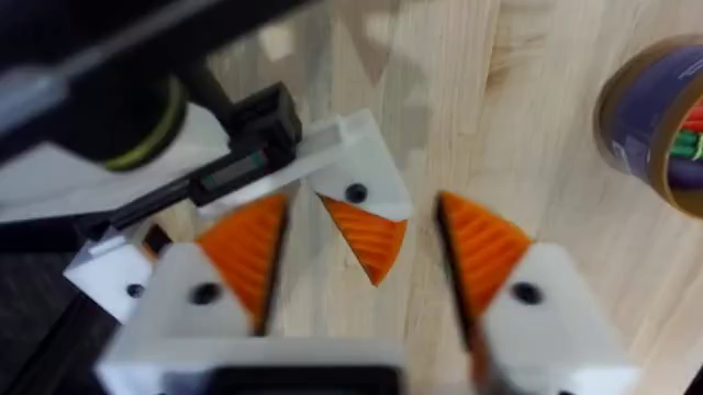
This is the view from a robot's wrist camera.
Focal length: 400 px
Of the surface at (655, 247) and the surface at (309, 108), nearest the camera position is the surface at (309, 108).
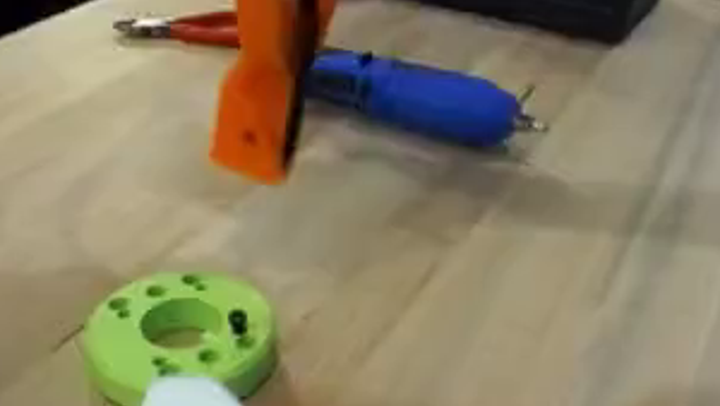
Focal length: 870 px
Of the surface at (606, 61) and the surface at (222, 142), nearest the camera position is the surface at (222, 142).
